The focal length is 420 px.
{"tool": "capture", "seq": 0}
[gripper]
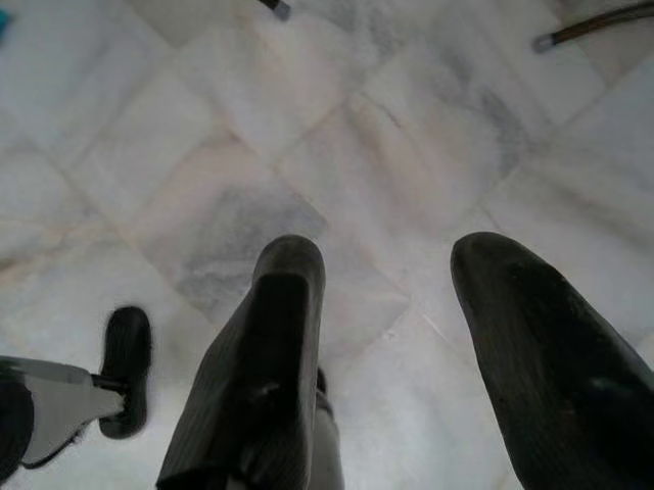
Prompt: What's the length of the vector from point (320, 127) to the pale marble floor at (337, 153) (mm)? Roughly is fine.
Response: Around 54mm.

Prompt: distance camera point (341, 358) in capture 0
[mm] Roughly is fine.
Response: 645mm from the camera.

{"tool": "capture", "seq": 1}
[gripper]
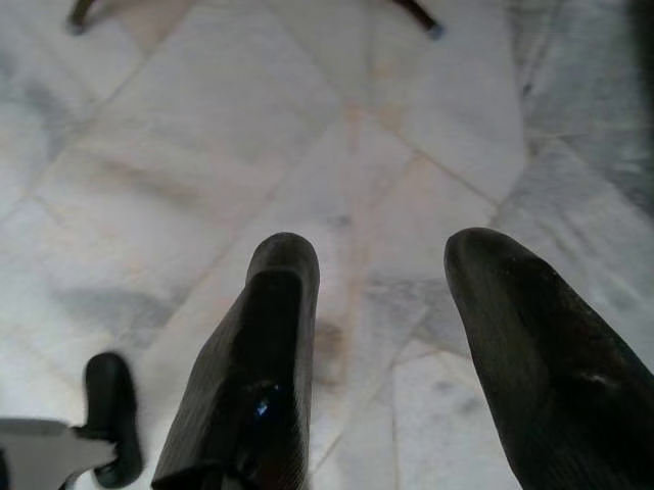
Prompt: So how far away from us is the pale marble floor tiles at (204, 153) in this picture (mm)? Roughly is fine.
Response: Estimated at 677mm.

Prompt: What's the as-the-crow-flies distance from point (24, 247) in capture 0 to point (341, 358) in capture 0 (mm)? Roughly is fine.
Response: That's roughly 550mm.

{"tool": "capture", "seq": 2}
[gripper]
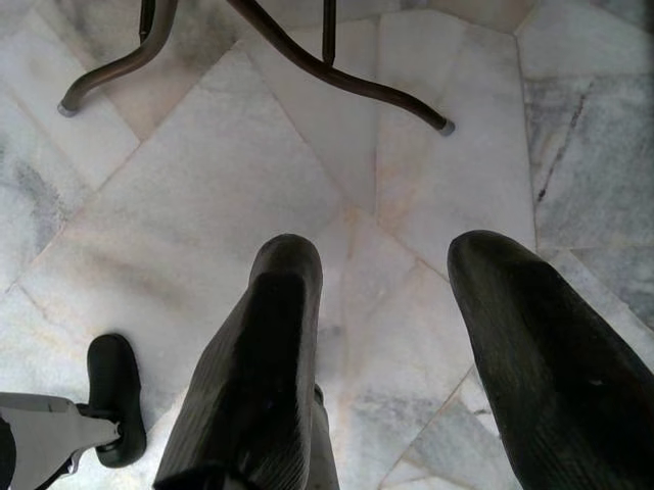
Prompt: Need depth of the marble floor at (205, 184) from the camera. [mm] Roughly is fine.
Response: I'd say 659mm.

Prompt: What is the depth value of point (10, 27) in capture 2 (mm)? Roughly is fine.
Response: Roughly 687mm from the viewpoint.

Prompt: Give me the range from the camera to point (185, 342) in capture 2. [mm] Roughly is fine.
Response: Its depth is about 632mm.

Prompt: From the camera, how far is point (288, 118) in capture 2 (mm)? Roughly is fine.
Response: Depth: 670mm.

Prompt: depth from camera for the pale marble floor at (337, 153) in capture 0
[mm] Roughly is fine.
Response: 680mm.

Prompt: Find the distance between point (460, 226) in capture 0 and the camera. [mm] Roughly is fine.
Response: I'd say 666mm.

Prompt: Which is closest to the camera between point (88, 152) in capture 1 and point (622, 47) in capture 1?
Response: Point (88, 152) in capture 1, I think.

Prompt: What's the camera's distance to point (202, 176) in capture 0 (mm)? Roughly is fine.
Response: I'd estimate 678mm.

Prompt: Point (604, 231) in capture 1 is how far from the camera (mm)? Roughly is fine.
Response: Its depth is about 685mm.

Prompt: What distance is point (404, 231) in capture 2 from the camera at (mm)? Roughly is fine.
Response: That's 655mm.

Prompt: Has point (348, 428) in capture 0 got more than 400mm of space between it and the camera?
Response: yes

